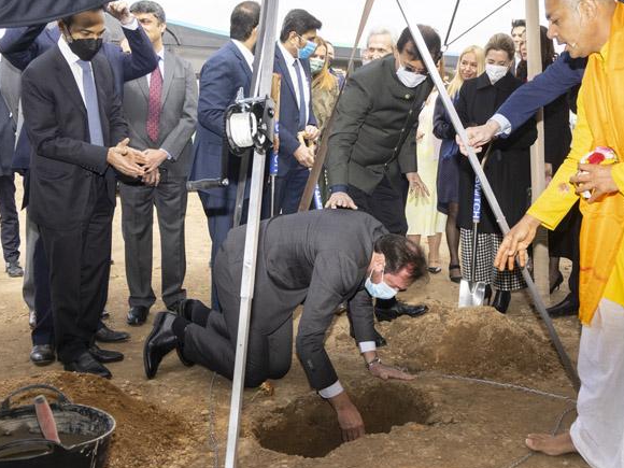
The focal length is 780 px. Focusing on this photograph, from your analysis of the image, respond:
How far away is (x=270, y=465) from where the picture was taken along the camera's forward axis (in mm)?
3213

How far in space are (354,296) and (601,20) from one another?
6.09ft

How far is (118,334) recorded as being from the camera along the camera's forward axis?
16.5 feet

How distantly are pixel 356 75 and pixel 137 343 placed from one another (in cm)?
217

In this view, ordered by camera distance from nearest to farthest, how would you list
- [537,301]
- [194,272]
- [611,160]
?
1. [611,160]
2. [537,301]
3. [194,272]

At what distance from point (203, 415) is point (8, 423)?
1257 millimetres

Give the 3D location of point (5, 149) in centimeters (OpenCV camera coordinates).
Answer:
(-248, -69, 649)

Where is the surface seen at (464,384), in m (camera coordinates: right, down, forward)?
(0.82, 0.81, 4.12)

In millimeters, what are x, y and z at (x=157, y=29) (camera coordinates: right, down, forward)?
(-1086, -1444, 5569)

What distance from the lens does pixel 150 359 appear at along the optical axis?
13.9ft

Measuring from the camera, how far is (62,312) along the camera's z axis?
421 cm

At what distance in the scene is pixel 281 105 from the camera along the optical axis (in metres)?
5.03

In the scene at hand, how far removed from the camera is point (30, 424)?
2664 millimetres

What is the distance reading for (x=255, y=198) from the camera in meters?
2.54

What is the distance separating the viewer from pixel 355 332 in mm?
4191

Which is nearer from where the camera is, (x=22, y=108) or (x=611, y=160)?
(x=611, y=160)

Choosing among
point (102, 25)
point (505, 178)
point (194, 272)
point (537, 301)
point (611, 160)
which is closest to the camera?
point (611, 160)

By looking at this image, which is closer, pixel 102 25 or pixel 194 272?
pixel 102 25

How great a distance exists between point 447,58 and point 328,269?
12500 mm

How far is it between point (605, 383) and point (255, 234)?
1.42m

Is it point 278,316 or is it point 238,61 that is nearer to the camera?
point 278,316

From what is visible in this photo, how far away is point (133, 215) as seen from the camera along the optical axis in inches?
209

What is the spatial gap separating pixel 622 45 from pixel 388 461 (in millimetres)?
1832
